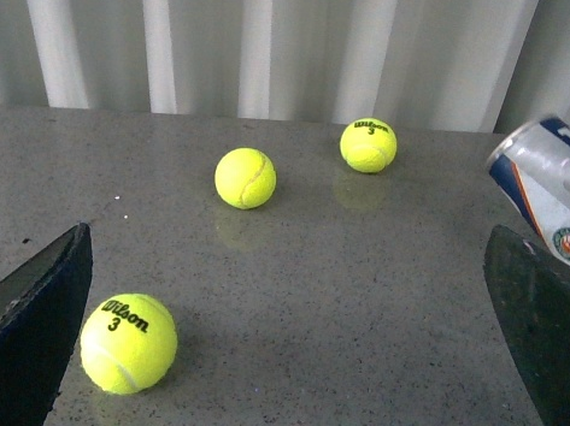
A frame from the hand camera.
Is the can located at the right of the gripper, in this picture? (yes/no) Answer: Yes
Along the gripper's forward direction, how far do the fingertips have left to the can (cm)? Just the number. Answer: 20.5
